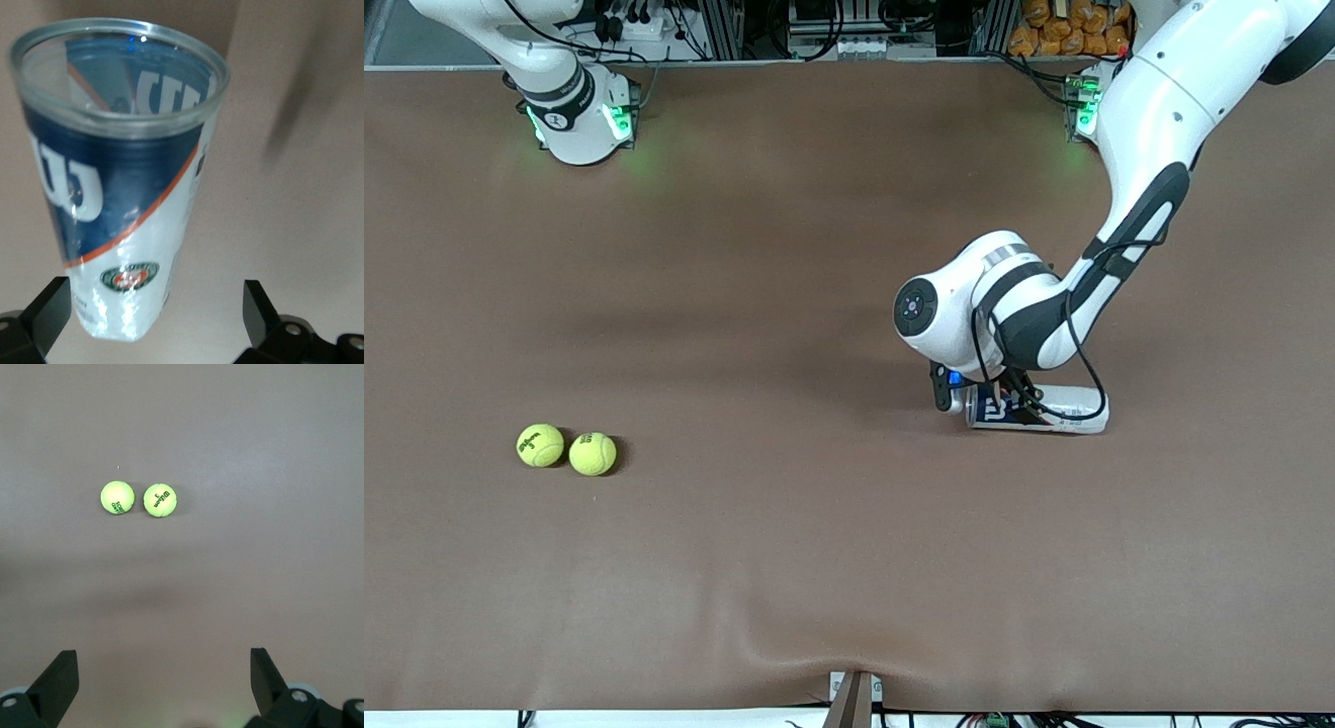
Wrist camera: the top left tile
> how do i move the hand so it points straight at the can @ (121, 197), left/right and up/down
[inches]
left: 0.3 in, up: 2.5 in
